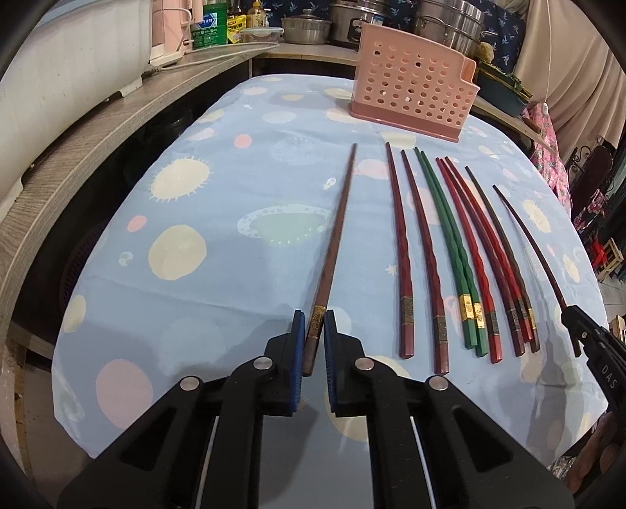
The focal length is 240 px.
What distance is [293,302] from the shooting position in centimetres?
14.5

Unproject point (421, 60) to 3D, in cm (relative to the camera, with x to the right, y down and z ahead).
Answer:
(14.0, -25.3, 21.4)

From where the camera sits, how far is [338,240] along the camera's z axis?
17.4 centimetres

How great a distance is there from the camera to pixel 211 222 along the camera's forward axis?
0.17 m

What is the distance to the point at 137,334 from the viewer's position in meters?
0.12

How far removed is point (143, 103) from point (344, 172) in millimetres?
252

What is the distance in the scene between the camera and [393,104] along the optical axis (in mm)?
281

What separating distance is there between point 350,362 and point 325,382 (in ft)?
0.16

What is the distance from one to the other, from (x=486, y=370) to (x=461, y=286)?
0.223 feet

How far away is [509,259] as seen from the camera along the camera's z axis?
18.0cm

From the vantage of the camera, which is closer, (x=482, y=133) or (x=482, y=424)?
(x=482, y=424)

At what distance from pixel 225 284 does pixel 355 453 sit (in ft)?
0.42

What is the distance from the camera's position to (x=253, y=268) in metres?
0.16

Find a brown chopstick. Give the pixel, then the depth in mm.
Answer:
(335,243), 172 mm

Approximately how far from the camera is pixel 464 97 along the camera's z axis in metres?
0.25

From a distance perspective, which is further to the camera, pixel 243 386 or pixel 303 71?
pixel 303 71

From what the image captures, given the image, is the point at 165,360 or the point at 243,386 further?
the point at 165,360

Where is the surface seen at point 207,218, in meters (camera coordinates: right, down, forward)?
(-0.085, -0.028, 0.176)
